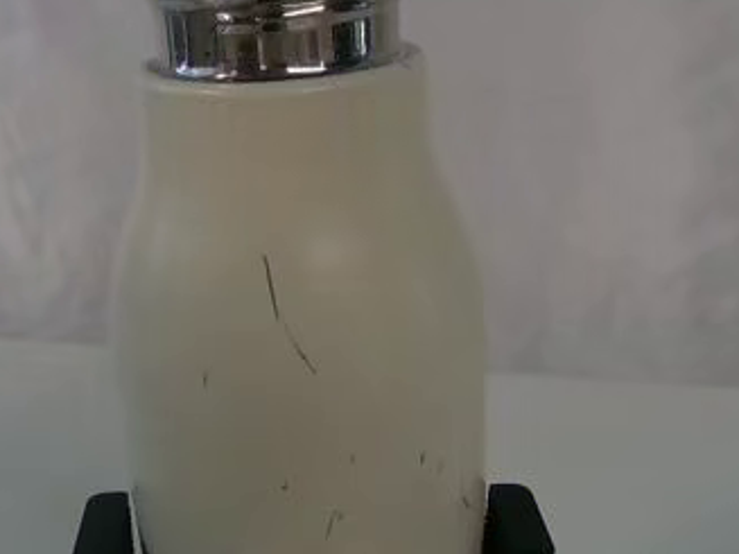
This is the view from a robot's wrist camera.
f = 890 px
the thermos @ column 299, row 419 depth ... 13.3 cm
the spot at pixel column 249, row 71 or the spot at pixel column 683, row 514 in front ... the spot at pixel column 249, row 71
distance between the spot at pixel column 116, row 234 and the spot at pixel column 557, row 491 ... 29.3 cm
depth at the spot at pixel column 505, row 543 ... 16.5 cm
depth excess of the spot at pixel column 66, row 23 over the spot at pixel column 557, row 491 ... 10.2 cm
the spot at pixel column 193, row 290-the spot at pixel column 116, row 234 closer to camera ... the spot at pixel column 193, row 290
